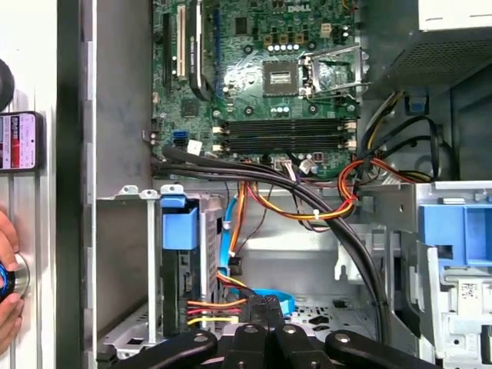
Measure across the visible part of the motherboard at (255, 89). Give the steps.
Actual span ~ 23.8 cm
Edges: (153, 89), (354, 89)
Span in pixels = 354 - 153 = 201 px
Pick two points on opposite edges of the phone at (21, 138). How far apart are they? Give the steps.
Actual span ~ 8.0 cm
Edges: (21, 111), (21, 171)
Span in pixels = 171 - 111 = 60 px
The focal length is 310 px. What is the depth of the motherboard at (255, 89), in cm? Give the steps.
Distance from the camera = focal length * actual span / span in pixels = 310 * 23.8 / 201 = 36.7 cm
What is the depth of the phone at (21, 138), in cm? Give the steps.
Distance from the camera = focal length * actual span / span in pixels = 310 * 8.0 / 60 = 41.3 cm
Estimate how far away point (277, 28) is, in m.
0.359
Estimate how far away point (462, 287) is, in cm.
19.5
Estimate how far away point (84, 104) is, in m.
0.220
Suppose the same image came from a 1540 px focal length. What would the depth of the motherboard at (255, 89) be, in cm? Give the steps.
Distance from the camera = focal length * actual span / span in pixels = 1540 * 23.8 / 201 = 182.3 cm
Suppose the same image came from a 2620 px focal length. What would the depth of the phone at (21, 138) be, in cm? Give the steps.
Distance from the camera = focal length * actual span / span in pixels = 2620 * 8.0 / 60 = 349.3 cm
